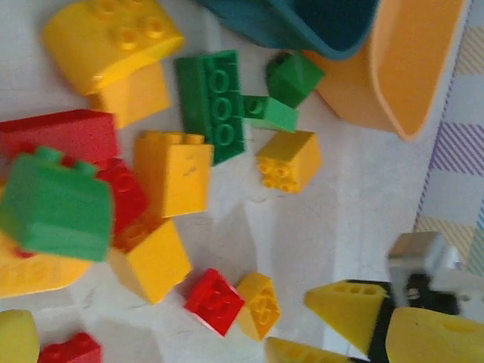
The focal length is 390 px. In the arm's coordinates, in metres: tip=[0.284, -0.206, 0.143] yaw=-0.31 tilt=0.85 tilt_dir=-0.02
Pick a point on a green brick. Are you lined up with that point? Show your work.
Green brick: at (54, 207)
Where the gripper would land, going straight down: (80, 257)
Offset right in the image ≈ -0.006 m
Offset up in the image ≈ 0.018 m
Image right, in the arm's axes = (cos(yaw), sin(yaw)) = (cos(-0.31), sin(-0.31)) = (0.952, -0.305)
Image up, in the arm's axes = (-sin(yaw), cos(yaw)) = (0.305, 0.952)
Move = offset right × image right + offset up × image up = -0.006 × (0.952, -0.305) + 0.018 × (0.305, 0.952) = (0.000, 0.019) m
Target = tip + move = (0.284, -0.206) + (0.000, 0.019) = (0.284, -0.187) m
Distance to move = √(0.000² + 0.019²) = 0.019 m
Lined up (within 0.02 m)? 0.019 < 0.02, so yes
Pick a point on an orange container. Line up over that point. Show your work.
Orange container: at (372, 79)
Where the gripper would land, going straight down: (80, 257)
Offset right in the image ≈ 0.220 m
Offset up in the image ≈ 0.062 m
Image right, in the arm's axes = (cos(yaw), sin(yaw)) = (cos(-0.31), sin(-0.31)) = (0.952, -0.305)
Image up, in the arm's axes = (-sin(yaw), cos(yaw)) = (0.305, 0.952)
Move = offset right × image right + offset up × image up = 0.220 × (0.952, -0.305) + 0.062 × (0.305, 0.952) = (0.228, -0.008) m
Target = tip + move = (0.284, -0.206) + (0.228, -0.008) = (0.512, -0.214) m
Distance to move = √(0.228² + (-0.008)²) = 0.228 m
Already lined up (within 0.02 m)? 0.228 ≥ 0.02, so no
